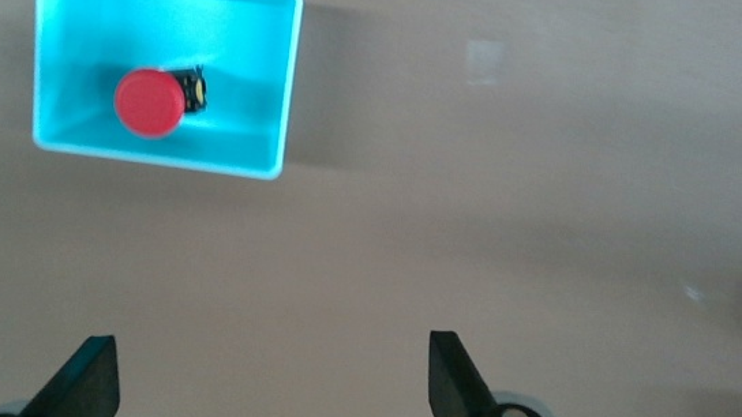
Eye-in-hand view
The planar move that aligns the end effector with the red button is 77 mm left and 78 mm up.
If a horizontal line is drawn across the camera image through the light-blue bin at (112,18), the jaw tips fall below it.
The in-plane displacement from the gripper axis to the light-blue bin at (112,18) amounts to 123 mm left and 131 mm up.
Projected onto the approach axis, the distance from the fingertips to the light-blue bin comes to 202 mm.
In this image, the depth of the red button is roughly 288 mm.
